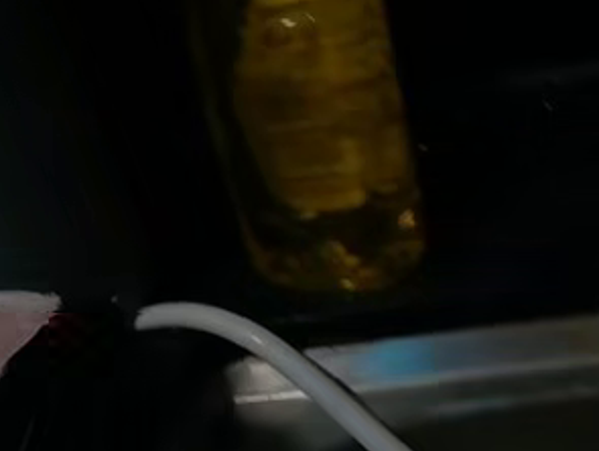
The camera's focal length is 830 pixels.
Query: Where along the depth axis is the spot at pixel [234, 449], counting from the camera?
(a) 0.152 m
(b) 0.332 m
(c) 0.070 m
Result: (b)
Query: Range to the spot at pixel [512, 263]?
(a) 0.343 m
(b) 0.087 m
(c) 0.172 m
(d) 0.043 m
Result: (a)
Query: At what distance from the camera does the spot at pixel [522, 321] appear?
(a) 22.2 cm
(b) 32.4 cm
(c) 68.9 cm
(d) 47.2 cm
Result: (b)
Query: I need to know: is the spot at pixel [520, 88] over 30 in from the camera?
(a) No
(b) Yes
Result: (a)
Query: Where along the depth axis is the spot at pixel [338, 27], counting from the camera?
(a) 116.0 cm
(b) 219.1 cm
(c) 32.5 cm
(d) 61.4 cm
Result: (c)
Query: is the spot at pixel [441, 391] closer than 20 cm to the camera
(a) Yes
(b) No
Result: (b)
